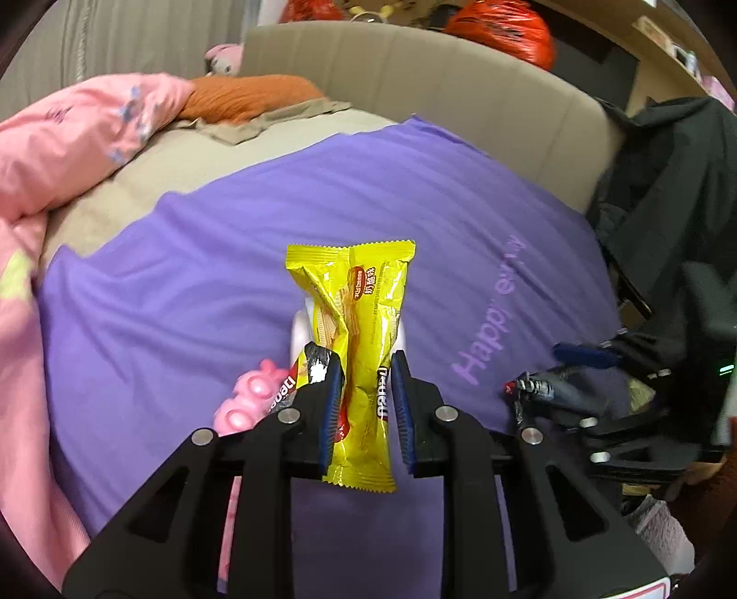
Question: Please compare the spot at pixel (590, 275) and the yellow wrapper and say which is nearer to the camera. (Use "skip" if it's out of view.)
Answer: the yellow wrapper

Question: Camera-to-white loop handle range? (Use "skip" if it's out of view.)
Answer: skip

